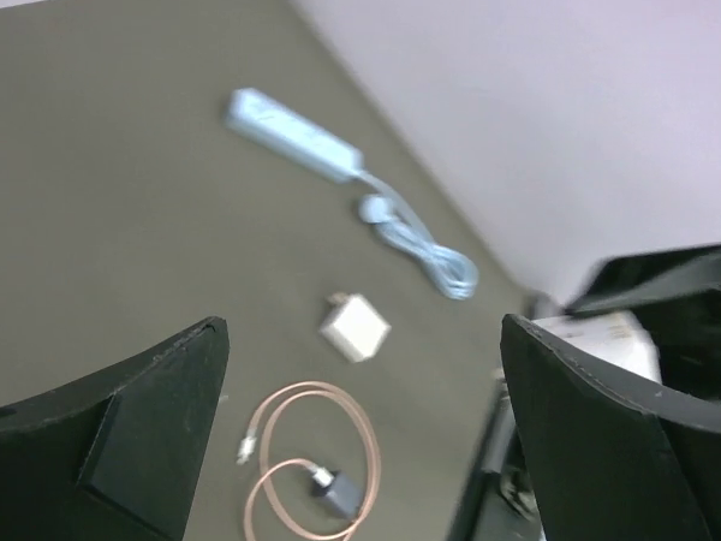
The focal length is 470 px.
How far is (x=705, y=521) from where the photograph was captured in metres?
0.061

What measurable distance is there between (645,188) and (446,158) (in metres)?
0.307

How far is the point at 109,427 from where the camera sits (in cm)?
8.3

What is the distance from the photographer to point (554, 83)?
0.665m

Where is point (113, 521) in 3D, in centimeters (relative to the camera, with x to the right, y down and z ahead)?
(-4.5, 4.5, 8.4)

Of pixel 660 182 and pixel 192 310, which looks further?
pixel 660 182

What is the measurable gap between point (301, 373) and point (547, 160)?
1.678 ft

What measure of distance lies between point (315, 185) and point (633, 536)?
559mm

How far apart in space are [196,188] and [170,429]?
42.3cm

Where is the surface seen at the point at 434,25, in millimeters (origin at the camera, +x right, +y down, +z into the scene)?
(110, -365, 693)

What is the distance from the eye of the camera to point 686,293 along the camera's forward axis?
268mm

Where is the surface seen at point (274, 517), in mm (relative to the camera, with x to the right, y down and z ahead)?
(-77, 221, 418)

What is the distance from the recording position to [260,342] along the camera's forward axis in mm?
473

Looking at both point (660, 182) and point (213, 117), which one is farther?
point (660, 182)

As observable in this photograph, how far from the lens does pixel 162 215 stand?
45.4 cm

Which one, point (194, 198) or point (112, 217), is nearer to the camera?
point (112, 217)

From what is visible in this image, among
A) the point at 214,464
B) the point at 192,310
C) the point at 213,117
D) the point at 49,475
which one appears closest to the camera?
the point at 49,475

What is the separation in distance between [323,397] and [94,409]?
1.421ft

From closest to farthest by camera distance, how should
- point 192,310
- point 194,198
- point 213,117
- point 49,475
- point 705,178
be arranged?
point 49,475
point 192,310
point 194,198
point 213,117
point 705,178

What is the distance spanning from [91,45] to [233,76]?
0.161 meters

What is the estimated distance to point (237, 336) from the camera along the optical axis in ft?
1.507

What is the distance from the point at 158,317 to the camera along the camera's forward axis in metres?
0.417

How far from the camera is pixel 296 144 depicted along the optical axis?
575mm
